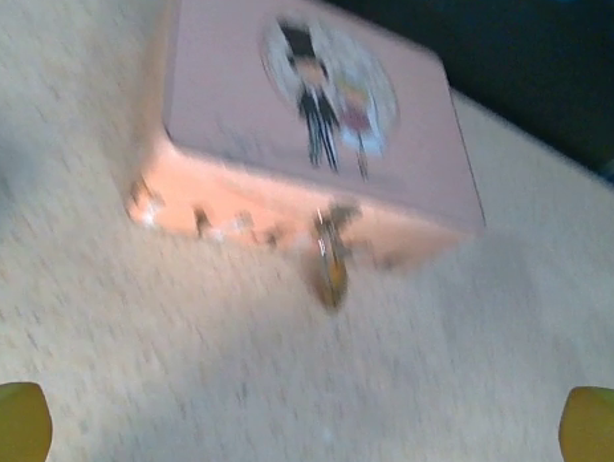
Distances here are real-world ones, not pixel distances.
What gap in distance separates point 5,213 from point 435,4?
47.7 cm

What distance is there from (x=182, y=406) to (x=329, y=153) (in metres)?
0.18

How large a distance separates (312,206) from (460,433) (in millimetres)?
216

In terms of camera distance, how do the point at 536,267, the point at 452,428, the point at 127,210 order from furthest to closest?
1. the point at 536,267
2. the point at 452,428
3. the point at 127,210

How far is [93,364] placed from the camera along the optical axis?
28.3cm

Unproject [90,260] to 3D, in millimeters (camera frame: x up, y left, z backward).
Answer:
(-18, 130, -308)

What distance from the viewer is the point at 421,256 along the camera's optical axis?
408 millimetres

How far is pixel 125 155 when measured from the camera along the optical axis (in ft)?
1.15

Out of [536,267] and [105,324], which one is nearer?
[105,324]

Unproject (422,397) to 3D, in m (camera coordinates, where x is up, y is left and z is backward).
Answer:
(-0.126, -0.087, -0.393)

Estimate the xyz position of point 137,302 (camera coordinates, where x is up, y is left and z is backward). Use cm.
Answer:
(-4.3, 10.3, -31.1)

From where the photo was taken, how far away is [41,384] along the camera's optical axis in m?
0.27

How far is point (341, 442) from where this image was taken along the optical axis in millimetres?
341

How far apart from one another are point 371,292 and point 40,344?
0.787 ft

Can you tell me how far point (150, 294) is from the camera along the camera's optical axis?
0.32m

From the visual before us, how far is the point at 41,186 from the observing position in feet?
1.02

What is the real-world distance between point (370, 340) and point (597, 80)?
18.25 inches

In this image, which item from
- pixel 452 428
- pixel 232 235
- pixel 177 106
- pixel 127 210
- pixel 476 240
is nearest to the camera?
pixel 177 106

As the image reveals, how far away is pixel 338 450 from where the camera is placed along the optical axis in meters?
0.34

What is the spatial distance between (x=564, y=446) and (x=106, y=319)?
0.857ft

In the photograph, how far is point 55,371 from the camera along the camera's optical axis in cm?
27.2

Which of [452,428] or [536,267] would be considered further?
[536,267]

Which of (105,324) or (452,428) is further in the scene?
(452,428)
